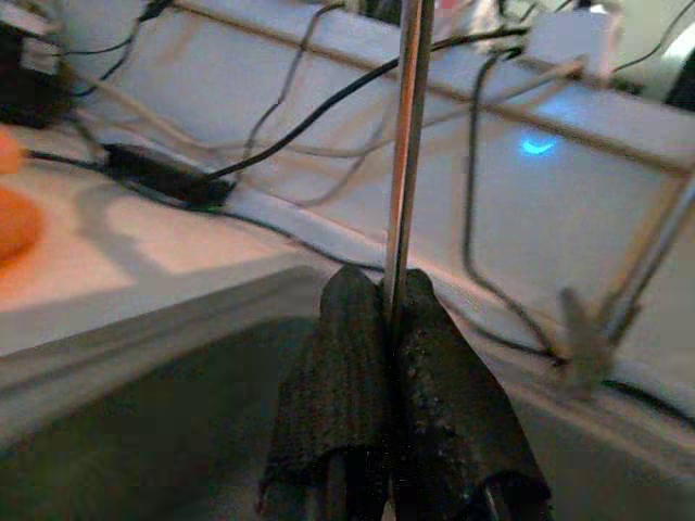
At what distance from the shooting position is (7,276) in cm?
23.4

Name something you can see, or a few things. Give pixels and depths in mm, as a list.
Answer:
- thin upright metal utensil (406,140): 68 mm

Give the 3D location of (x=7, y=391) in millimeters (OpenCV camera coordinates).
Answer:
(-126, 50, 161)

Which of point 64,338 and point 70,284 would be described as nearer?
point 64,338

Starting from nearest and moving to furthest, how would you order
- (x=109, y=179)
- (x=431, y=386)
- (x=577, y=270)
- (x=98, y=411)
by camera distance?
1. (x=431, y=386)
2. (x=98, y=411)
3. (x=577, y=270)
4. (x=109, y=179)

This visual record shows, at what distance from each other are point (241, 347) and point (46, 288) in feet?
0.377

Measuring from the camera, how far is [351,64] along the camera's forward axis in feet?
1.399

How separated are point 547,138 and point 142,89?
0.460 m

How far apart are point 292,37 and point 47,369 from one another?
37.9 cm

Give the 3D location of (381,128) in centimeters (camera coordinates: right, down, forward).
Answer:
(3.5, -12.5, 42.3)

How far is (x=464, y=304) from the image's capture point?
41.2 centimetres

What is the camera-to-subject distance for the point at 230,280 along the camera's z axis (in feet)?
1.085

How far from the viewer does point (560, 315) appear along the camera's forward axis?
0.397 meters

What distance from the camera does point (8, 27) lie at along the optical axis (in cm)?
48.0

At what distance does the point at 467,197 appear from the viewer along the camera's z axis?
0.350 metres

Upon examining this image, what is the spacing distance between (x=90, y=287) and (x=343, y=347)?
24.0cm

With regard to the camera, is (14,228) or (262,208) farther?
(262,208)

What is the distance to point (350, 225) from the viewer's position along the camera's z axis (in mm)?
463
